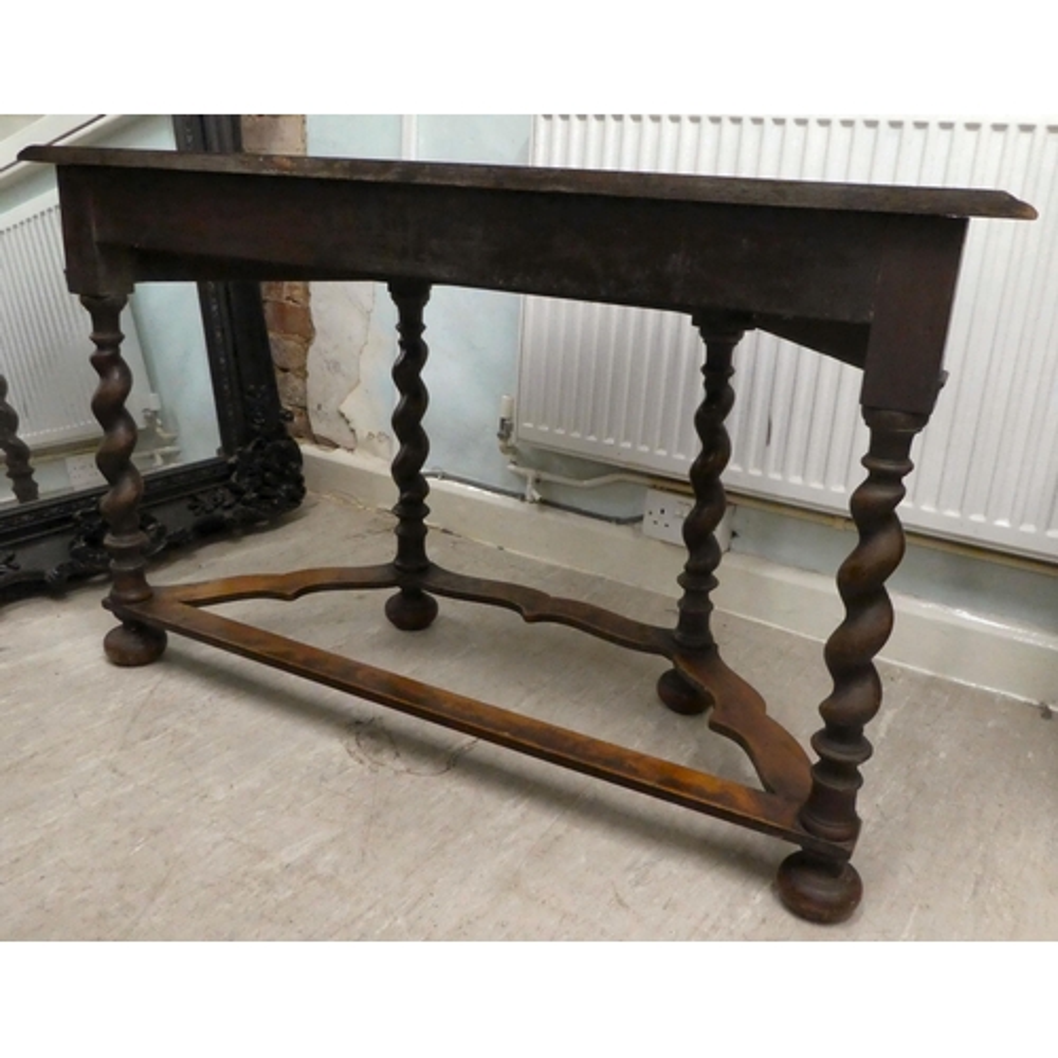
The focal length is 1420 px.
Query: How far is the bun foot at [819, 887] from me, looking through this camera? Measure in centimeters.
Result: approx. 157.1 centimeters
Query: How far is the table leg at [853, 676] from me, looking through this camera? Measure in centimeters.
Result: approx. 150.8 centimeters
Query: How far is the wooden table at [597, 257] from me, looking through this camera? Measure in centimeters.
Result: approx. 146.4 centimeters
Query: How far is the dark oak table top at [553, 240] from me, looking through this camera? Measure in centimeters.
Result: approx. 148.0 centimeters
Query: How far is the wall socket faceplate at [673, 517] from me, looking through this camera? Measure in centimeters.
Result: approx. 236.7 centimeters
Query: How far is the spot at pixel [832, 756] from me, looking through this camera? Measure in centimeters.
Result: approx. 152.6 centimeters
